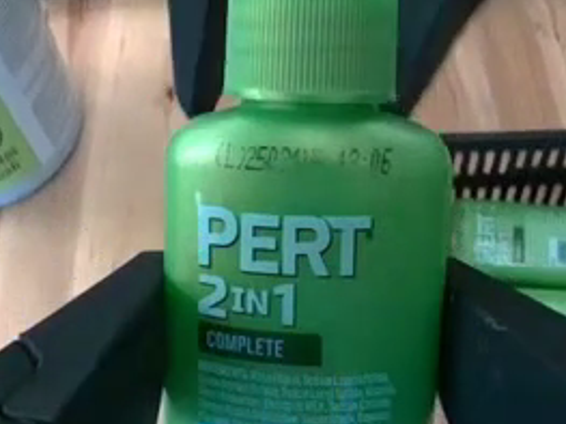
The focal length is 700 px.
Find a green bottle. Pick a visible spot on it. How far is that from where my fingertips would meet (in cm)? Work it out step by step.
Where the fingertips would meet: pixel (301, 300), depth: about 11.0 cm
Green bottle: pixel (306, 175), depth: about 8.6 cm
Ahead = object depth - fingertip depth = 8.6 - 11.0 = -2.4 cm
Right of the fingertips: about -0.2 cm
Down from the fingertips: about -1.9 cm
Distance = sqrt(ahead^2 + right^2 + down^2) = sqrt((-2.4)^2 + (-0.2)^2 + (-1.9)^2) = 3.1 cm
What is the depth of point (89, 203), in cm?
37.6
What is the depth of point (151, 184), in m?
0.378
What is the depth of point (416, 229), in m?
0.089
